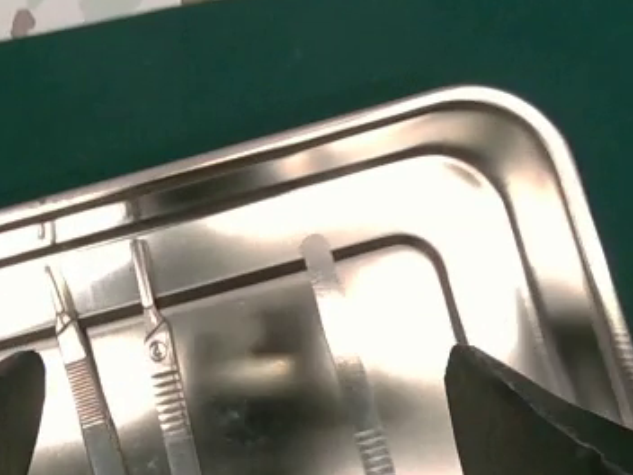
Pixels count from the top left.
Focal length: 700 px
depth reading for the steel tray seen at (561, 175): 196 mm
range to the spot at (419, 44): 246 mm
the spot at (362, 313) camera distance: 233 mm
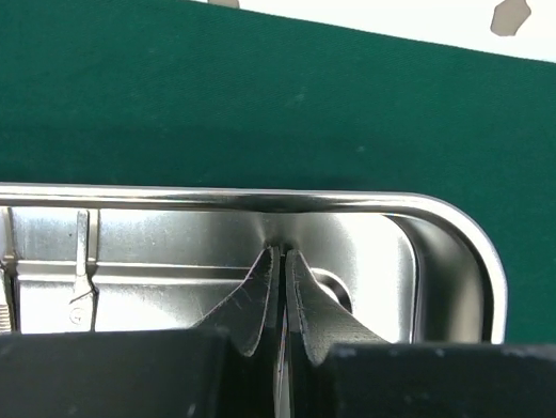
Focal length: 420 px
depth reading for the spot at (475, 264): 131 mm
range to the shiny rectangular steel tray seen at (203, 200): 137 mm
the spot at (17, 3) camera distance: 143 mm
